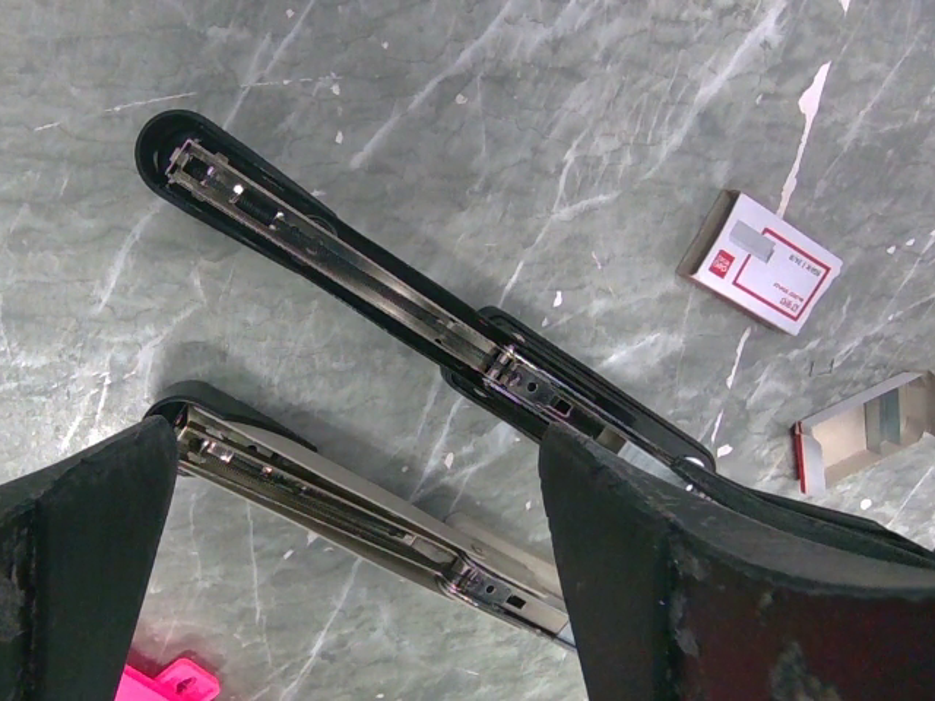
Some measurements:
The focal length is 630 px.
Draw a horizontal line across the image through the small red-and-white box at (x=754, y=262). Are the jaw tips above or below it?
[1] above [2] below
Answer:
[2] below
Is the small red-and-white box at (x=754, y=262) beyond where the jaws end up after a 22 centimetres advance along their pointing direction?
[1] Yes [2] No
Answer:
[2] No
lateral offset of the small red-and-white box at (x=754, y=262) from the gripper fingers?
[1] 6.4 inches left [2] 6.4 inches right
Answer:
[2] 6.4 inches right
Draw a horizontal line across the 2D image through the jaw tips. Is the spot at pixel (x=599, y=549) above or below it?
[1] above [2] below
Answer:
[2] below
